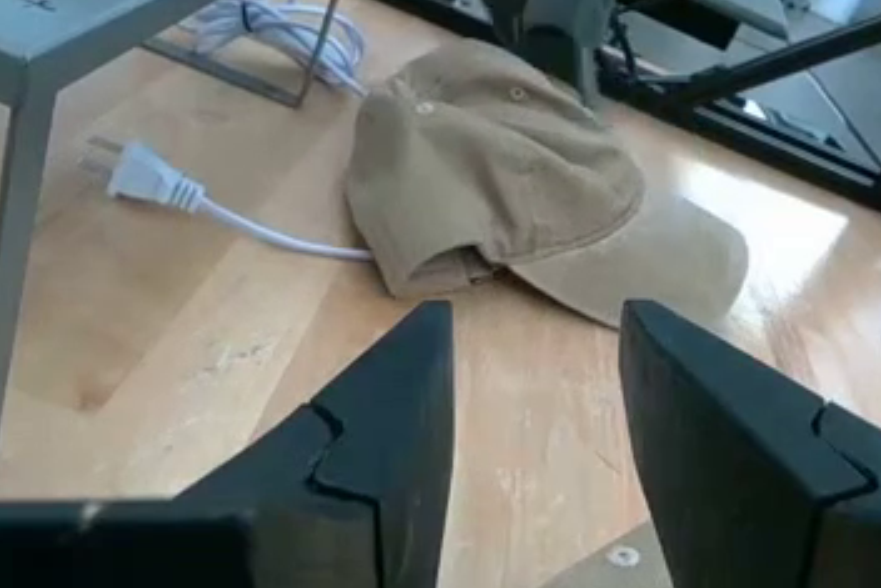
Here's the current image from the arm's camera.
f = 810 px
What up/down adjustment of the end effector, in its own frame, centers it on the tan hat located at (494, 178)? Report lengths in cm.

down: 7 cm

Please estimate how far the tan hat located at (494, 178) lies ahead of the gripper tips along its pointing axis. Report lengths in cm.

26 cm

